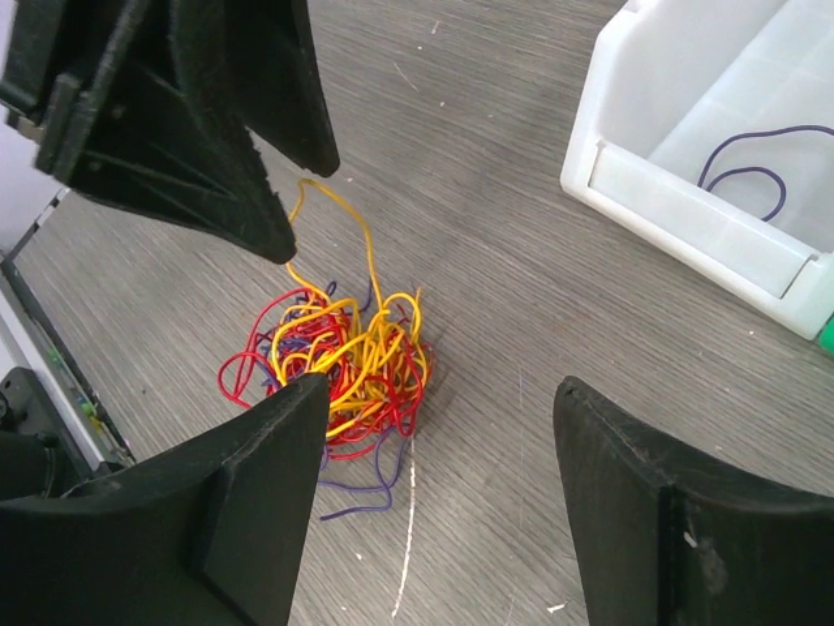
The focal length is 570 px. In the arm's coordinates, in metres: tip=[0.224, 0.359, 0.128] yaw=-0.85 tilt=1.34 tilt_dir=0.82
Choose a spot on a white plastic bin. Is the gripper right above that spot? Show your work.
White plastic bin: pixel (709, 68)
Going straight down, the gripper lands at: (545, 465)
Offset right in the picture ≈ 0.100 m
Offset up in the picture ≈ 0.169 m
Picture right, in the arm's axes = (cos(yaw), sin(yaw)) = (cos(-0.85), sin(-0.85)) = (0.660, -0.751)
Picture up, in the arm's axes = (-sin(yaw), cos(yaw)) = (0.751, 0.660)
Move = offset right · picture right + offset up · picture up = 0.100 · (0.660, -0.751) + 0.169 · (0.751, 0.660) = (0.193, 0.036) m
Goal = tip + move = (0.224, 0.359) + (0.193, 0.036) = (0.417, 0.395) m
Distance to move = √(0.193² + 0.036²) = 0.196 m
Lined up (within 0.02 m)? 0.196 ≥ 0.02, so no
